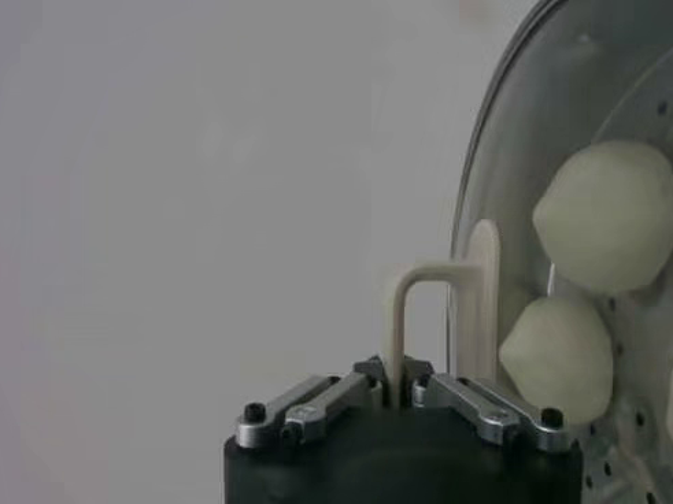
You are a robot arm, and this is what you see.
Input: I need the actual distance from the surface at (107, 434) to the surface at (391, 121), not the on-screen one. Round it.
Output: 0.44 meters
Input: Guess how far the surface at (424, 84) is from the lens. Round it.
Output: 0.50 meters
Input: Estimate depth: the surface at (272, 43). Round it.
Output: 0.49 meters
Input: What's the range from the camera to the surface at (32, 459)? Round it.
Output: 0.47 meters
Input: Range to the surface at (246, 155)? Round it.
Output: 0.49 meters
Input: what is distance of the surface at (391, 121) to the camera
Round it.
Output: 0.49 meters
